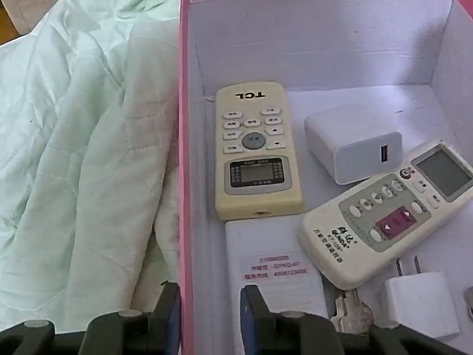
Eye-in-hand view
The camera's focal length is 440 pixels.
Between the cream TCL remote at <255, 154> and the white remote at <362, 230>, which would max() with key set to pixel x return, the white remote at <362, 230> or the cream TCL remote at <255, 154>?
Answer: the white remote
To group a napkin with the pink box at <413, 41>, which side of the photo, right or left, should it be placed on?
Answer: right
Which side of the image is free of the white remote at <362, 230>, left or right?
Answer: left
